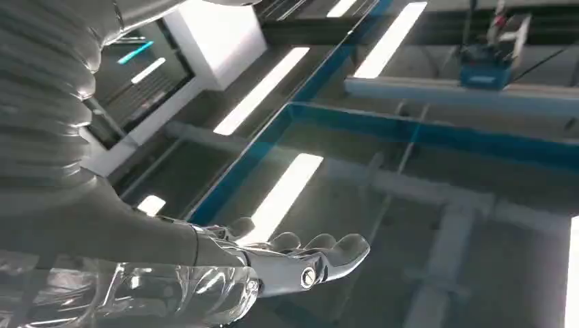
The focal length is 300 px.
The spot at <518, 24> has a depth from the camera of 160cm.
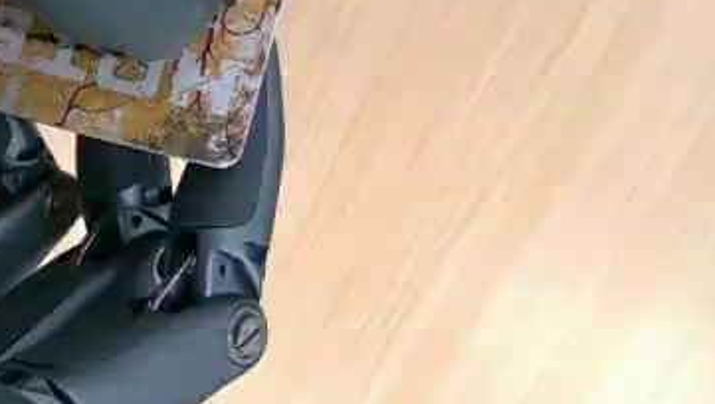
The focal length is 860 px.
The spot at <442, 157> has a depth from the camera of 30cm.
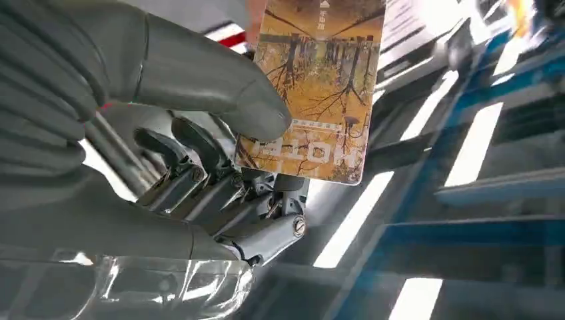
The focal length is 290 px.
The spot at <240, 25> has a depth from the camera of 129cm.
